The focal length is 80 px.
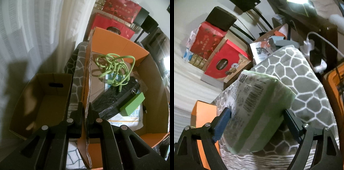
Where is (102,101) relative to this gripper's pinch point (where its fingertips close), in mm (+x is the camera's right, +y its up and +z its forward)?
(42, -6, 57)

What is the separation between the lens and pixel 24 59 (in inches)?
9.05

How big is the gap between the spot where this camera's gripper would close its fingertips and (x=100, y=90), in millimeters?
87

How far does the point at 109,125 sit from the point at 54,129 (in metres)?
0.052

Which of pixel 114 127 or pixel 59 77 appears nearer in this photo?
pixel 114 127

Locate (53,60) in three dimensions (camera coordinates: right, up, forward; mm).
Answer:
(-154, 119, 359)

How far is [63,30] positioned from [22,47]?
0.522 feet

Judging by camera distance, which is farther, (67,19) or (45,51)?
(45,51)

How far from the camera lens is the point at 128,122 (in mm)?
175

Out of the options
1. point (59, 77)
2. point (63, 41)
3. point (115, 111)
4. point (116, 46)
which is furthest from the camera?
point (59, 77)

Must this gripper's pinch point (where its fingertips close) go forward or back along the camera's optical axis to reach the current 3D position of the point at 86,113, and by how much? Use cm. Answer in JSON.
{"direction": "back", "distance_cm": 3.9}

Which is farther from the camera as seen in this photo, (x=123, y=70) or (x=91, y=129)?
(x=123, y=70)

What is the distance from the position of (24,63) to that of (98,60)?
281 mm

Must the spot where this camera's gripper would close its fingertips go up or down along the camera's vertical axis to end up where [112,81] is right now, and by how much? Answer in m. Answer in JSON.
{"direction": "up", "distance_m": 0.045}

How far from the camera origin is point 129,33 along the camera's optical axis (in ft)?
1.406

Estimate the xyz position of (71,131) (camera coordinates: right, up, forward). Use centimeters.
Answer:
(-1.2, -4.2, 6.4)

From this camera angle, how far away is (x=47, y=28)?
7.46 inches

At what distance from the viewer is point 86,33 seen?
0.490 meters

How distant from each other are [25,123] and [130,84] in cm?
46.1

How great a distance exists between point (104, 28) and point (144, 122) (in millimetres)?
550

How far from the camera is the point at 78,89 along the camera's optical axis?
0.636ft

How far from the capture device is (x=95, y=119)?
7.6 cm

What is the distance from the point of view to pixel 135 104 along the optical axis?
17.8 cm

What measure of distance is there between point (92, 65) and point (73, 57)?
0.437ft

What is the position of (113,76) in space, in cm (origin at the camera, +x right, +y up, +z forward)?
(8.2, 2.5, 22.2)

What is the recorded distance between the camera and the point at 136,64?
282mm

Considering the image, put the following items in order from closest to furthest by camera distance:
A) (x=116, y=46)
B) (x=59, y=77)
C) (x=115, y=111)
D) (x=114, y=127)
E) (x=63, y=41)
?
1. (x=114, y=127)
2. (x=115, y=111)
3. (x=116, y=46)
4. (x=63, y=41)
5. (x=59, y=77)
